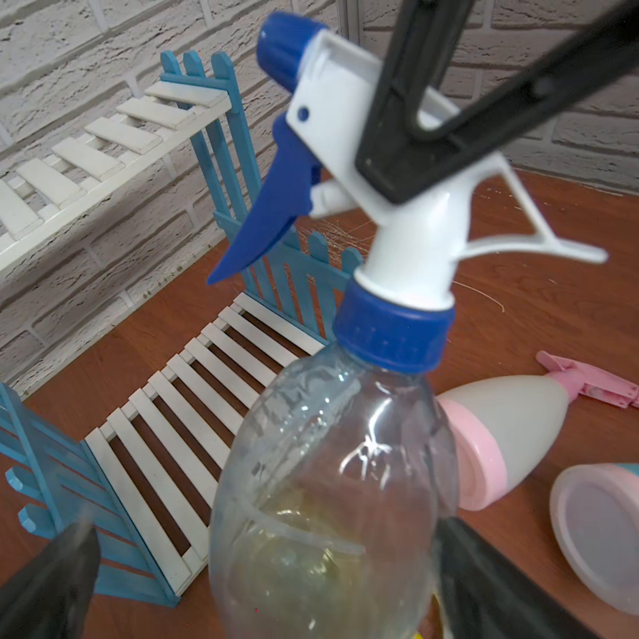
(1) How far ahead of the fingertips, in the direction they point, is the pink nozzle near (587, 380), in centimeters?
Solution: 21.5 centimeters
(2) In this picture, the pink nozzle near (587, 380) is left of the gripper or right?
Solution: right
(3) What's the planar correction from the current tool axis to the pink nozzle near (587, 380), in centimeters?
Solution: 29.6 centimeters to the right, then 10.1 centimeters down
